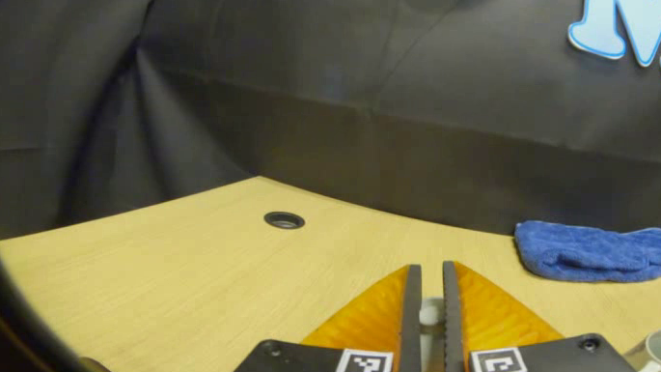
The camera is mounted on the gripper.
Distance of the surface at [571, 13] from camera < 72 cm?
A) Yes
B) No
A) Yes
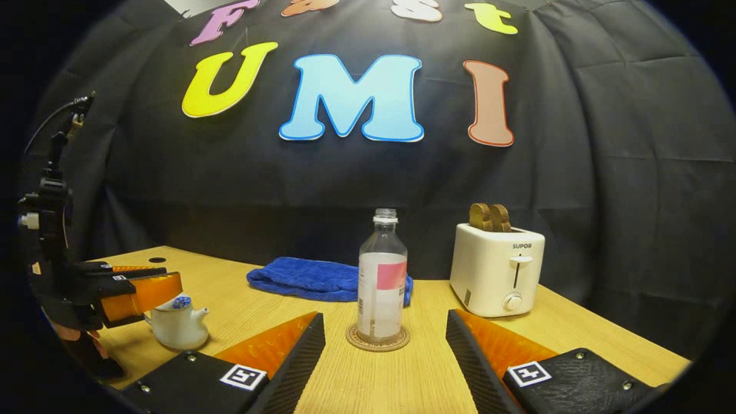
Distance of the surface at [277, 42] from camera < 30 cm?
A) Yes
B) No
B) No
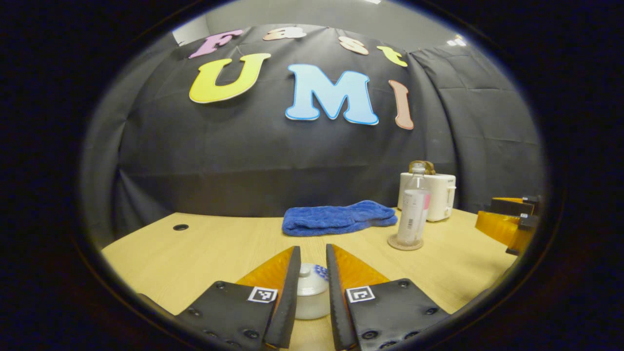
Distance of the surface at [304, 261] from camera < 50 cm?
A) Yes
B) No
A) Yes
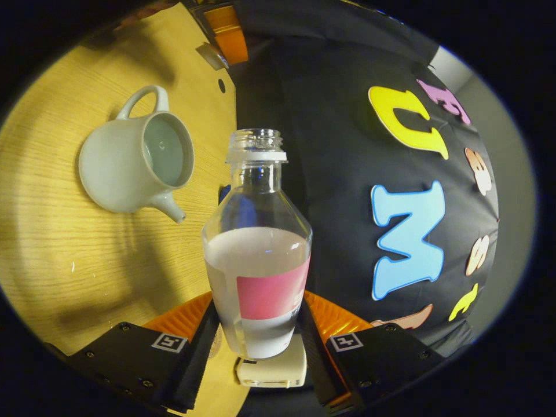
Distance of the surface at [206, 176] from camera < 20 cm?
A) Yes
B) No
B) No
